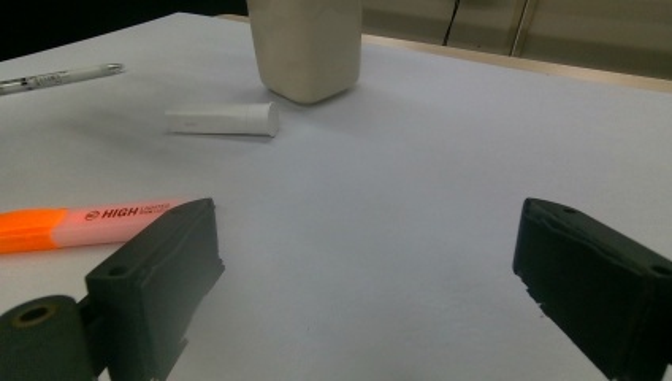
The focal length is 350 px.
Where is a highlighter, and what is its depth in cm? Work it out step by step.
Pixel: (35, 229)
Opposite edges: (92, 207), (95, 244)
Apparent size = √((95 − 92)² + (244 − 207)²) = 37 px
Actual size ≈ 2.1 cm
Depth = focal length × actual size / apparent size = 350 × 2.1 / 37 = 19.9 cm
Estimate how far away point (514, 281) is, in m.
0.17
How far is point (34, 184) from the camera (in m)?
0.24
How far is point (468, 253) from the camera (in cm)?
18.7
